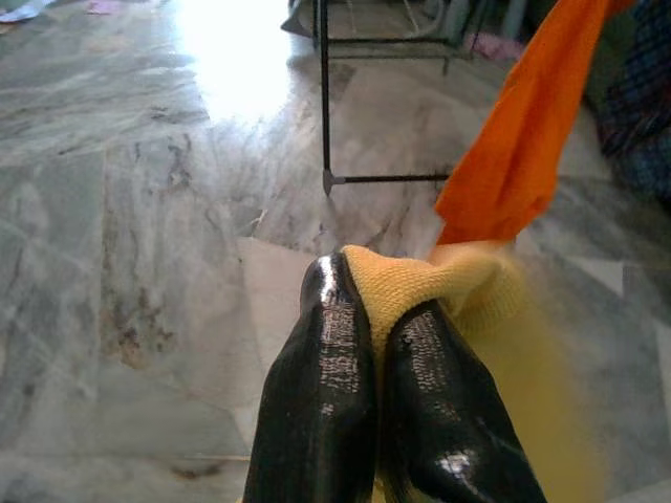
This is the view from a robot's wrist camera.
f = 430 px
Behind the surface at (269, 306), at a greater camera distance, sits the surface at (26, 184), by 19 cm.
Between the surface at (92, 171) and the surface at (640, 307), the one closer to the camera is the surface at (640, 307).
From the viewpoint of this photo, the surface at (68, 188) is 110 cm away.
